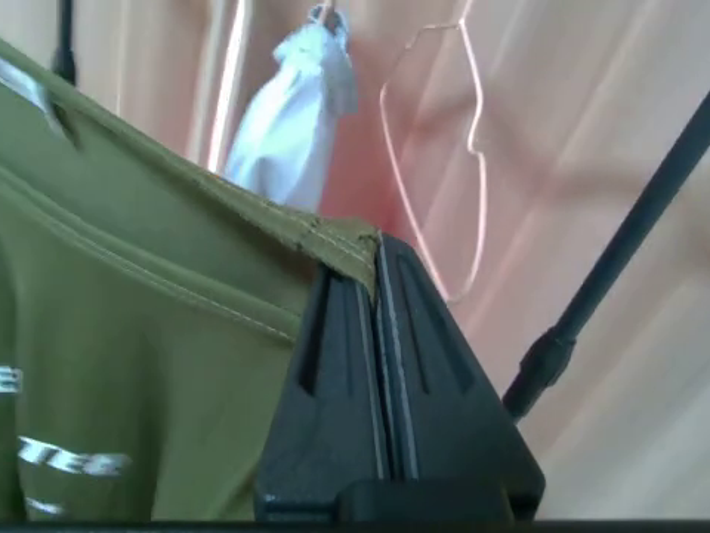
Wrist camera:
greater camera distance (pixel (188, 138), pixel (408, 133)): pixel (188, 138)
measured distance pixel (408, 133) to pixel (188, 138): 13.6 in
pixel (706, 197) depth: 20.8 in
lens-to-pixel (463, 98) distance: 23.0 in
distance camera to pixel (445, 212): 25.3 in
pixel (386, 159) observed depth: 25.7 in
camera range to pixel (238, 94): 26.9 in
